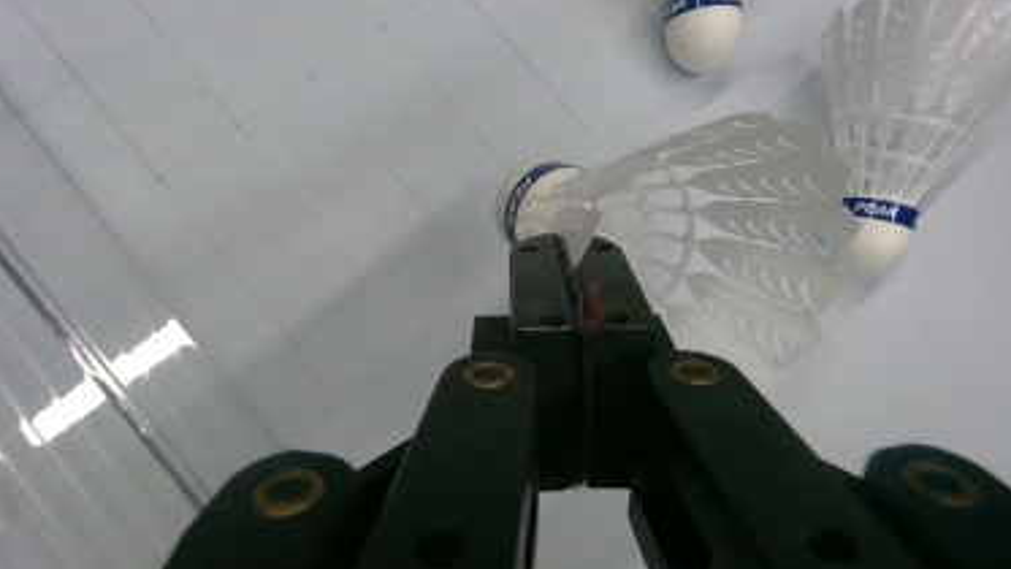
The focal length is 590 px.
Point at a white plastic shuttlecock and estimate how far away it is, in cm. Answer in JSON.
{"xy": [928, 55], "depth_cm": 16.4}
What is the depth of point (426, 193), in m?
0.194
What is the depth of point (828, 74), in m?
0.189
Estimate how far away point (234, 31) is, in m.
0.196
